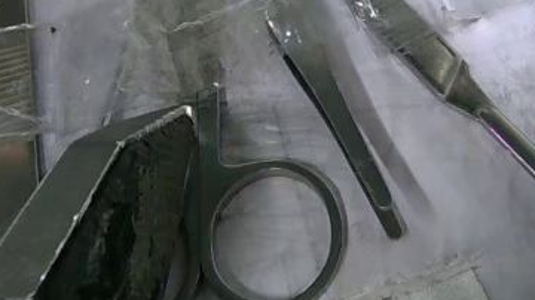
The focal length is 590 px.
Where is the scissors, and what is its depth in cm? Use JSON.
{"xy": [217, 181], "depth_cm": 9.8}
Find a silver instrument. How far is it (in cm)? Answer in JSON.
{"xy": [387, 15], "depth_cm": 12.1}
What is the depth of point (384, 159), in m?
0.10
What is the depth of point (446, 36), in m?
0.12
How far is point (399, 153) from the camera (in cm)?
10.1
